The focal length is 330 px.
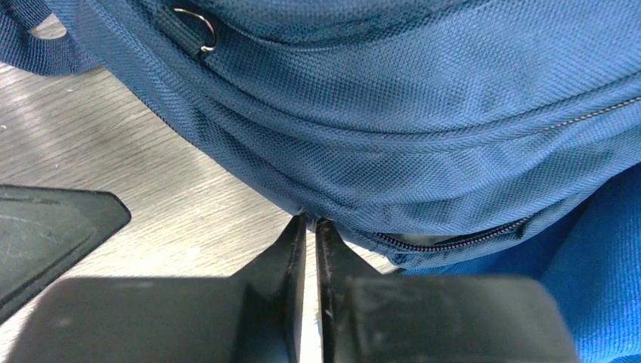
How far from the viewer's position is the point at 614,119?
9.9 cm

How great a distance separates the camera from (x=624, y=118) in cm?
9.9

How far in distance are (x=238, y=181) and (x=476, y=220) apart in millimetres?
138

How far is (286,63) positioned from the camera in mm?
83

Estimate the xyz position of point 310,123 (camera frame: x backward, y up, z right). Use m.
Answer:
(-0.091, 0.017, -0.002)

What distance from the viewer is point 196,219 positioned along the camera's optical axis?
204 mm

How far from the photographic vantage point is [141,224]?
20.3 cm

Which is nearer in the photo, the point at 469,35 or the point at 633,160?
the point at 469,35

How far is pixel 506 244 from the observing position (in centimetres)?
14.8

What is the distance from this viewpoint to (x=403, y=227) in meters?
0.114

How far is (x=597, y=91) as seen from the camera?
0.278ft

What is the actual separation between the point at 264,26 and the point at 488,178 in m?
0.081

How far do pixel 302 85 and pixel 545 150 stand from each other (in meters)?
0.078

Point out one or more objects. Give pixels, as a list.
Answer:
- side zipper (453, 242)

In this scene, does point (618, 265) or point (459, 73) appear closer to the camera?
point (459, 73)

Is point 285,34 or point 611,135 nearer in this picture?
point 285,34

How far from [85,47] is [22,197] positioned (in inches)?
2.03

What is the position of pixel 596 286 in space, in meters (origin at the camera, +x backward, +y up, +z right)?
(-0.134, -0.042, 0.116)
